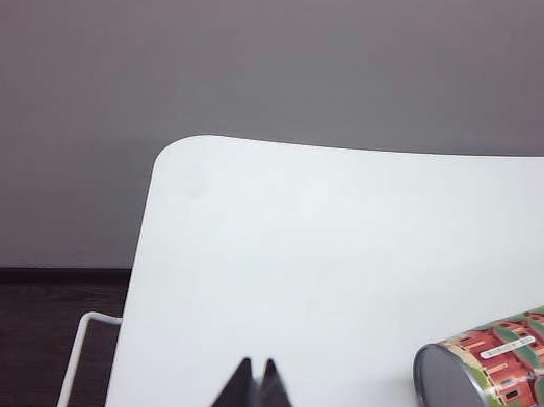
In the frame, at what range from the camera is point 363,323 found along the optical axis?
1.069 ft

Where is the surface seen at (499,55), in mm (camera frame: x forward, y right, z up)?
(773, 385, 251)

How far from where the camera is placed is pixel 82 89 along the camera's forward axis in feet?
2.668

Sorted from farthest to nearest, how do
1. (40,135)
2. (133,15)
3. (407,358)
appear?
(40,135) > (133,15) > (407,358)

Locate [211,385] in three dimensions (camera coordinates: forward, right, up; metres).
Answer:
(0.292, -0.036, -0.110)

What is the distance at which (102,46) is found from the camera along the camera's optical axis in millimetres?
754

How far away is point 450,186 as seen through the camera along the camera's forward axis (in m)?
0.442

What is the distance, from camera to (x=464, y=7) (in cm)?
70.9

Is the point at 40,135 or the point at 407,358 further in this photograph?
the point at 40,135

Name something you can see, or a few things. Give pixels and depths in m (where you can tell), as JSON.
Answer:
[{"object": "tub", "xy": [528, 369]}, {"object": "desk", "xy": [274, 229], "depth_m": 0.390}]

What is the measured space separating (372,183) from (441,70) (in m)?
0.454

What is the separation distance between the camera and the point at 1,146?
0.902 m

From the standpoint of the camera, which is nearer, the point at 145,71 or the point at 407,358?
the point at 407,358

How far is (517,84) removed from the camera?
81.3 centimetres

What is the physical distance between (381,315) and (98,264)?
0.962 meters

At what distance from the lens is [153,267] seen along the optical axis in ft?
1.170

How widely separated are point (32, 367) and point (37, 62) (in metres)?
0.694

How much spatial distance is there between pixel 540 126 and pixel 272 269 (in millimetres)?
761
